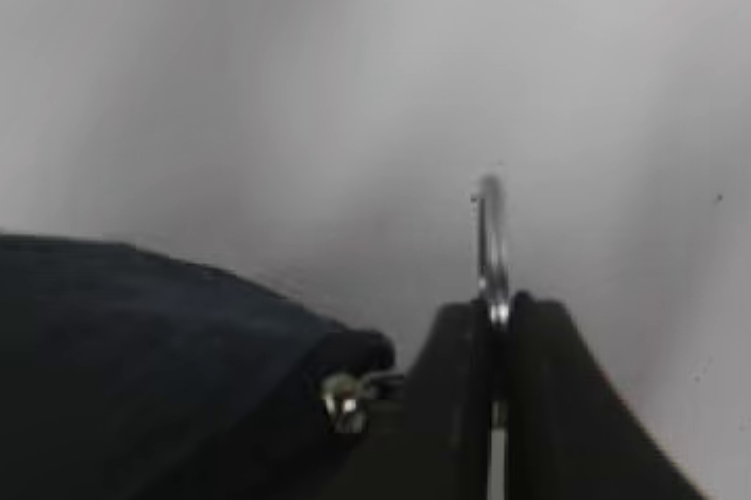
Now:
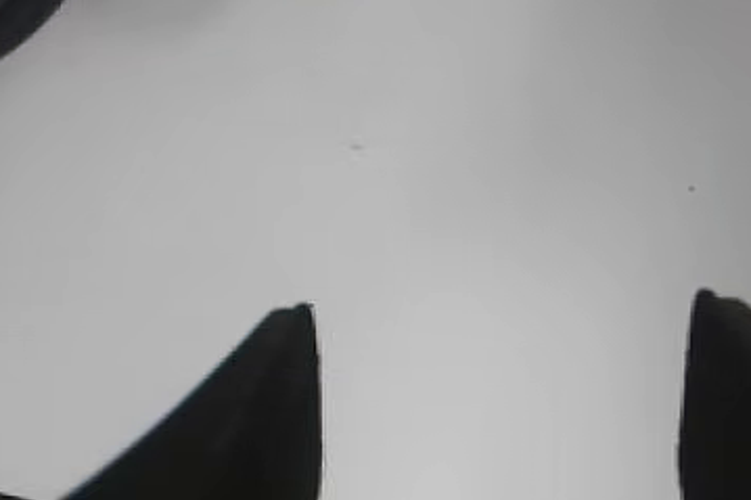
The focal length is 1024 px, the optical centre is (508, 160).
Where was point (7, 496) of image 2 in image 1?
out of view
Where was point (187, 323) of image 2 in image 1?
out of view
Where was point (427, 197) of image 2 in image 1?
out of view
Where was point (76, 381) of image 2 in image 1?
out of view
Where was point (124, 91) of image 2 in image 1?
out of view
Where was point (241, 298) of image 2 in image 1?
out of view
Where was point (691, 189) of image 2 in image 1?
out of view
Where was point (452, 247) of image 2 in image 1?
out of view
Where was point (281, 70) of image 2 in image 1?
out of view
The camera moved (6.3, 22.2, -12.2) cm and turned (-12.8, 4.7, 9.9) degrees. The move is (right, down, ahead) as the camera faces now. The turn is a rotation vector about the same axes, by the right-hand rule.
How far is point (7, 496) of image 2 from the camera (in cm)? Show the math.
In image 1: out of view, so can't triangulate
Estimated depth ≈ 35.5 cm
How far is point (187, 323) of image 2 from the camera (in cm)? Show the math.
In image 1: out of view, so can't triangulate
Estimated depth ≈ 35.4 cm
